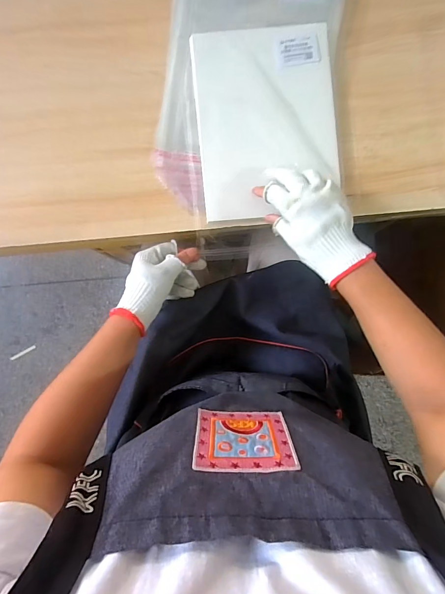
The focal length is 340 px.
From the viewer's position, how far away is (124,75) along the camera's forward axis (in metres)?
0.474

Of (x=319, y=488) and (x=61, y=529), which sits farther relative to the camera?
(x=319, y=488)

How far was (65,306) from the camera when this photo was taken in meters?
1.279

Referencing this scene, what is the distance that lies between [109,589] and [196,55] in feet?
1.825

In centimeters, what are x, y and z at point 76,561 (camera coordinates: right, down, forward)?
(-8.1, 14.7, 18.8)

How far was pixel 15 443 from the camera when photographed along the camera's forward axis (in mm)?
340

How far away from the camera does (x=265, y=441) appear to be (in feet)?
0.919

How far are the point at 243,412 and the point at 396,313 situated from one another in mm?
195

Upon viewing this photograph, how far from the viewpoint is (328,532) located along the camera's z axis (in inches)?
8.10

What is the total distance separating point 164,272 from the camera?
0.431 meters

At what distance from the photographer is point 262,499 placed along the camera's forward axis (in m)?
0.230

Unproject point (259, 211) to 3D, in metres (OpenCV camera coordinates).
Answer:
(0.050, -0.117, 0.464)

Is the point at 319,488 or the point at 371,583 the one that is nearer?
the point at 371,583

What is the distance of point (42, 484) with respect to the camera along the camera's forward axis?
0.339m

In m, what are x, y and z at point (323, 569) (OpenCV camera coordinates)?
(0.055, 0.149, 0.185)

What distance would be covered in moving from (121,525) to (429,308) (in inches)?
37.59

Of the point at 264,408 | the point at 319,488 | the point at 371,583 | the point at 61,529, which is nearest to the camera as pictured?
the point at 371,583

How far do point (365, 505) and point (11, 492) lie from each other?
313 millimetres

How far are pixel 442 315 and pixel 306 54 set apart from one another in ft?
2.409

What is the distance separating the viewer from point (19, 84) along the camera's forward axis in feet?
1.537

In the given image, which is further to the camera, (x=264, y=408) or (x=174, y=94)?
(x=174, y=94)

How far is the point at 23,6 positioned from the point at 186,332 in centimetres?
50.6

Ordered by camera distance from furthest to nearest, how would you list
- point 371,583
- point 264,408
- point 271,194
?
point 271,194 → point 264,408 → point 371,583
